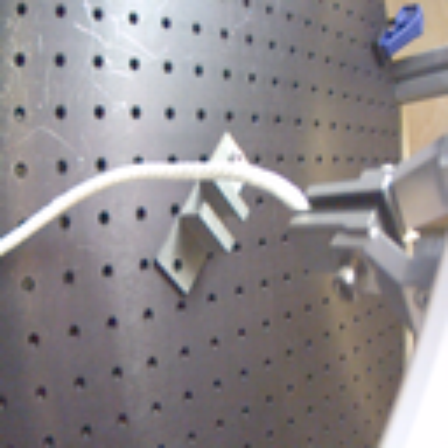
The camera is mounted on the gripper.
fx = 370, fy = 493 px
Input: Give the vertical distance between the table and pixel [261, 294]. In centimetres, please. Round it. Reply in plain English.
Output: It's 0 cm up.
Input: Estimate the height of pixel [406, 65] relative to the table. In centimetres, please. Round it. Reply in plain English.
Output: It's 2 cm up.
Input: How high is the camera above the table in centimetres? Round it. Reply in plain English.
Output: It's 22 cm up.
